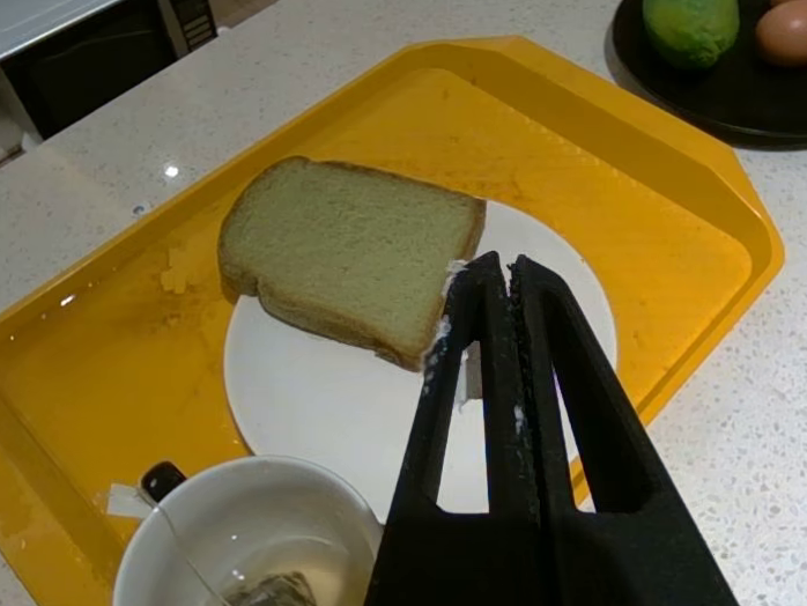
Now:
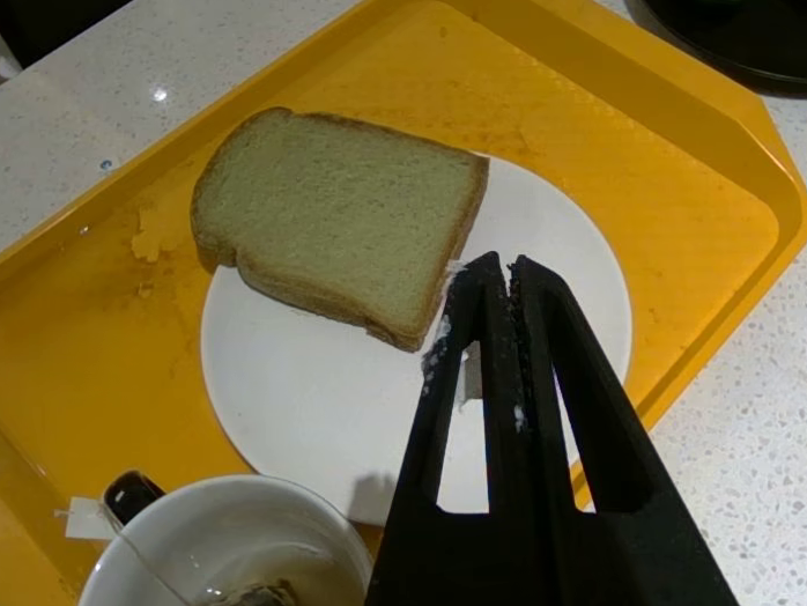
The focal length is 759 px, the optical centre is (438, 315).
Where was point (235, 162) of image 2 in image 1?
[257, 203]
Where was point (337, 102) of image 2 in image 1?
[348, 155]
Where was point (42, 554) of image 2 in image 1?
[76, 547]
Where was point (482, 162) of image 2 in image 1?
[480, 203]
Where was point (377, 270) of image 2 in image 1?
[385, 297]
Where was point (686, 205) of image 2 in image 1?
[666, 243]
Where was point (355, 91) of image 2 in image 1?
[365, 146]
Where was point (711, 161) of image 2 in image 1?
[688, 204]
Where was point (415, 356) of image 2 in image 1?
[418, 366]
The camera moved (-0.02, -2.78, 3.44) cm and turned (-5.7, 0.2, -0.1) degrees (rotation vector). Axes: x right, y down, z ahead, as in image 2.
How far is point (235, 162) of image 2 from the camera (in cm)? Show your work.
Same point in image 1: (257, 203)
Lens distortion: small
Without the rotation = (257, 203) rotated by (5.7, -0.2, 0.1) degrees = (251, 124)
Shift in y = 124 - 162 = -38 px
Pixels from centre = 124 - 315 = -191 px
Depth = (focal length * move down - pixels from centre * move ahead) / shift = (759 * (-2.78) - (-191) * 3.44) / (-38) = (-2110.02 - (-657.04)) / (-38) = -1452.98 / (-38) = 38.2 cm
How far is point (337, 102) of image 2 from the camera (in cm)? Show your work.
Same point in image 1: (348, 155)
Lens distortion: small
Without the rotation = (348, 155) rotated by (5.7, -0.2, 0.1) degrees = (343, 74)
Shift in y = 74 - 102 = -28 px
Pixels from centre = 74 - 315 = -241 px
Depth = (focal length * move down - pixels from centre * move ahead) / shift = (759 * (-2.78) - (-241) * 3.44) / (-28) = (-2110.02 - (-829.04)) / (-28) = -1280.98 / (-28) = 45.7 cm
